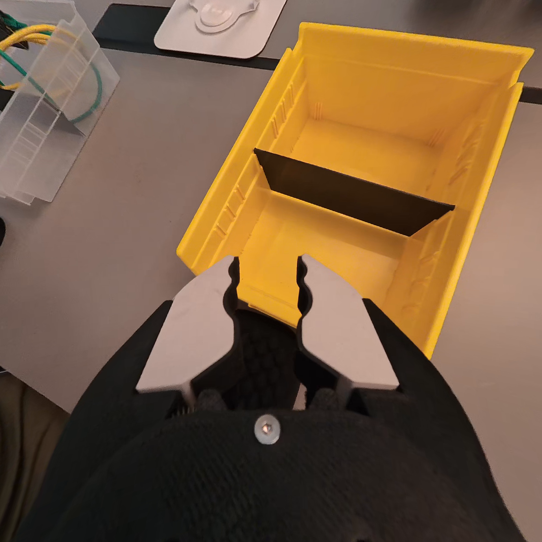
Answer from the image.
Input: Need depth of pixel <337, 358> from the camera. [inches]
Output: Roughly 2.8 in.
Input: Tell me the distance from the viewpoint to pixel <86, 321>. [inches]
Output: Roughly 12.7 in.
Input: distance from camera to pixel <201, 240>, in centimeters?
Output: Roughly 22.4 cm.
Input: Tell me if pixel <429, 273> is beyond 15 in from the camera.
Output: Nope.
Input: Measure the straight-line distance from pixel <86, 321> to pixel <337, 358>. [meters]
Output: Roughly 0.381 m.
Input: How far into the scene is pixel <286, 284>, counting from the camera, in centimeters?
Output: Roughly 28.3 cm.
